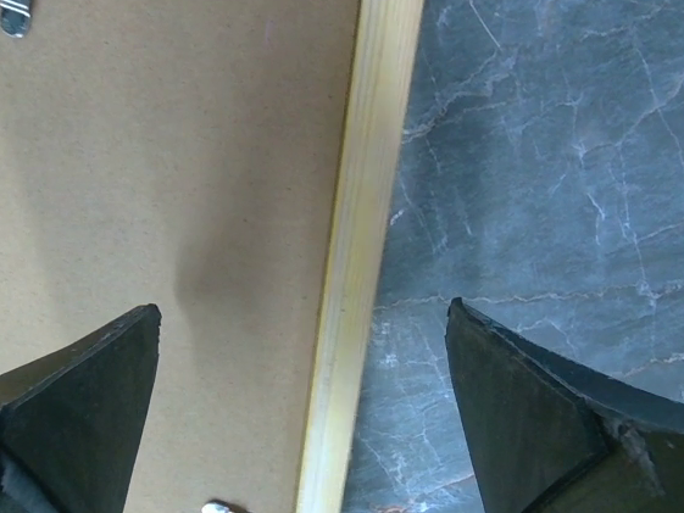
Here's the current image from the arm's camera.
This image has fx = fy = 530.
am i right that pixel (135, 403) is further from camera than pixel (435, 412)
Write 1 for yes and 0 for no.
0
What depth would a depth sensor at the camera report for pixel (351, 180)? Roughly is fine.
16 cm.
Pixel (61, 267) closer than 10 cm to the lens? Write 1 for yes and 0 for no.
0
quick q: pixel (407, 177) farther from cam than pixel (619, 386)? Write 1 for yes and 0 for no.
1
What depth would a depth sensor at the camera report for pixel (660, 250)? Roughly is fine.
18 cm.
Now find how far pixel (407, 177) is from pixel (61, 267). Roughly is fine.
12 cm.
